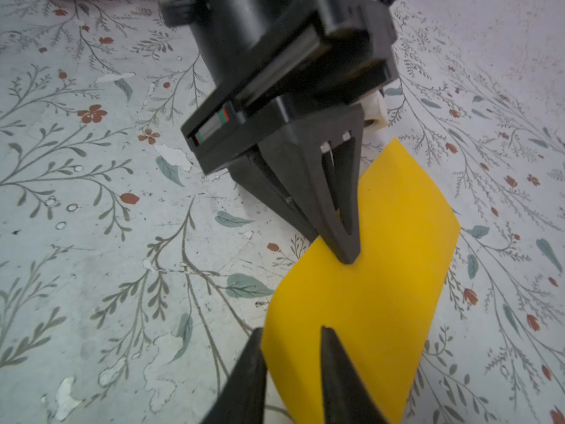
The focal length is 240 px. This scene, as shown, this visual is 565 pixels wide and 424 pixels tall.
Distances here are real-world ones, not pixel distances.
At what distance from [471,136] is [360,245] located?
267 mm

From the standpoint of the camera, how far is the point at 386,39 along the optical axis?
3.44 inches

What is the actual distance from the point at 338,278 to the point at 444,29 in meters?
0.593

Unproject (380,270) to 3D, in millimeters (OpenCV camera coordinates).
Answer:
(62, 34, 146)

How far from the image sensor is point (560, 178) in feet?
0.908

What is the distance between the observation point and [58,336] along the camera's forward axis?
0.403 feet

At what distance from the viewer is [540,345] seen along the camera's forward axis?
0.544 feet

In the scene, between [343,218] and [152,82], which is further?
[152,82]

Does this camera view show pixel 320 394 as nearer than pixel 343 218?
Yes

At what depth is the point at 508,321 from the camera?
0.559 feet

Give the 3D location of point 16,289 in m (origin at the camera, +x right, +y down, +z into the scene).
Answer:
(-0.135, 0.037, 0.129)

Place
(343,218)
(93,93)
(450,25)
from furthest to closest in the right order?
(450,25) → (93,93) → (343,218)

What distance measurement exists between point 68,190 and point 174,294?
9.5 cm

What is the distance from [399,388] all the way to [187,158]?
0.197 meters

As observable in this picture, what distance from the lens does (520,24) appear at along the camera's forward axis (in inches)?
14.74

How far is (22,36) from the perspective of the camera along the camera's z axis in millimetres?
215

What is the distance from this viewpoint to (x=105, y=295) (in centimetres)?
13.4

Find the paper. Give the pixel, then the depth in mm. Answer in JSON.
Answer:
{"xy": [372, 293], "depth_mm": 137}
